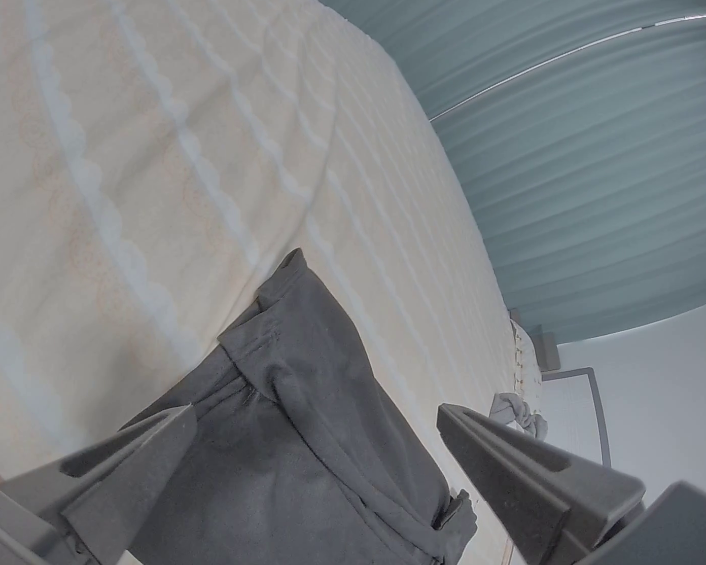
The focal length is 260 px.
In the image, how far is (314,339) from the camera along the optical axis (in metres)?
0.190

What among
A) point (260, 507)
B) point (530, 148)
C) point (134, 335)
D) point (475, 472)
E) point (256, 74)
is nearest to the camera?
point (475, 472)

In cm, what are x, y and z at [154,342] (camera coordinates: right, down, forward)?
(-10.1, 3.1, 11.0)

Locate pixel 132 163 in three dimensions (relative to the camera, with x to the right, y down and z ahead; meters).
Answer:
(-0.127, -0.072, 0.113)

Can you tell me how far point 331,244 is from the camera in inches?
9.79

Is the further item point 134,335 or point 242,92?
point 242,92

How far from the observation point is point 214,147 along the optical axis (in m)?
0.164

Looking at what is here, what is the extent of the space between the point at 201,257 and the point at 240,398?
0.089 meters

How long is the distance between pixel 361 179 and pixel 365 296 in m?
0.161

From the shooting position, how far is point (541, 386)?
53.09 inches

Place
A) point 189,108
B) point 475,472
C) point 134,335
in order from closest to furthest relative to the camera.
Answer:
point 475,472, point 134,335, point 189,108

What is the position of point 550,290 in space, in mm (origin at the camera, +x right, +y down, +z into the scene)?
(1330, 55, 1575)

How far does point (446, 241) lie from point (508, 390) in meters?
0.686

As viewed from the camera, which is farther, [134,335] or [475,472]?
[134,335]

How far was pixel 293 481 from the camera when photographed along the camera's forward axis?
148mm

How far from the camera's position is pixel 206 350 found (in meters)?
0.132

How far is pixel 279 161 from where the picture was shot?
215mm

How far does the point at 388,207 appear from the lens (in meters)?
0.374

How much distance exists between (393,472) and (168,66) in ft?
1.396

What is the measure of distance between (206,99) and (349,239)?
0.187 m

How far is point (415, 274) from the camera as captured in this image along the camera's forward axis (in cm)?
39.1

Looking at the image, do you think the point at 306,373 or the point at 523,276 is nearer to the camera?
the point at 306,373

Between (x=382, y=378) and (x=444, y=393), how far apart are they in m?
0.185
